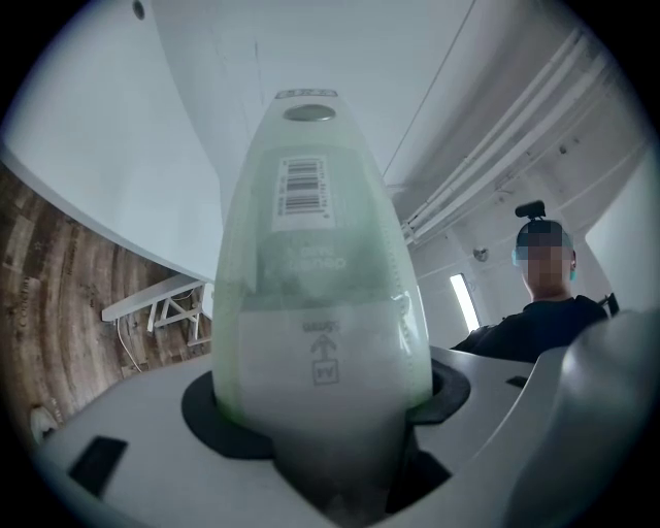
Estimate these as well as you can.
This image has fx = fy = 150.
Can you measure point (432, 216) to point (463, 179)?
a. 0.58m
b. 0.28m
a.

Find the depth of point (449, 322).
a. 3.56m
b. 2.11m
b.

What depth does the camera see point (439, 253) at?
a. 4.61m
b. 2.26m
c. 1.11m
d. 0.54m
b.

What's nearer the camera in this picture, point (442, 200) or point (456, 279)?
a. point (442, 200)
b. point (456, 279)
a.

